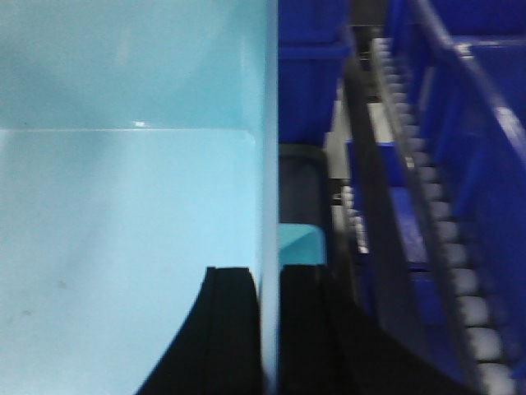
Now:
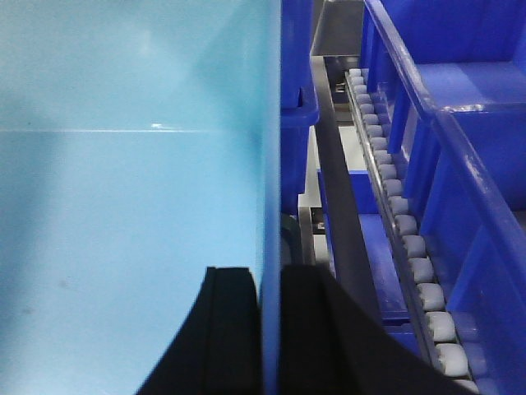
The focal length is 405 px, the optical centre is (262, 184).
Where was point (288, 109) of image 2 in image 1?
[324, 43]
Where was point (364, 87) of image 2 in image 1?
[388, 53]
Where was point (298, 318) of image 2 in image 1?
on the gripper
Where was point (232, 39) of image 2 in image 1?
out of view
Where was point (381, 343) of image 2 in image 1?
on the gripper
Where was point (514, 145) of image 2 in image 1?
out of view
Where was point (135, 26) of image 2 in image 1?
out of view
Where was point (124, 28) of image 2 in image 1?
out of view
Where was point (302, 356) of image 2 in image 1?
on the gripper
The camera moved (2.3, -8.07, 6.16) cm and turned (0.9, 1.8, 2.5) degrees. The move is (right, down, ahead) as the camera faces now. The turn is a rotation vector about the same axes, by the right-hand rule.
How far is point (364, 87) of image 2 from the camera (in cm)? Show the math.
In image 1: (388, 53)
Lens distortion: small
With the camera's turn undone = (388, 53) rotated by (-0.9, -1.8, -2.5) degrees = (368, 56)
Disparity in y = 56 - 87 = -31 px
Pixels from centre = 56 - 184 = -128 px
Depth = (focal length * move down - pixels from centre * move ahead) / disparity = (405 * (-8.07) - (-128) * 6.16) / (-31) = (-3268.35 - (-788.48)) / (-31) = -2479.87 / (-31) = 80.0 cm
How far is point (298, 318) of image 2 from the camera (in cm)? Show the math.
In image 1: it moves with the camera, so can't triangulate
Depth by eye: about 8.8 cm
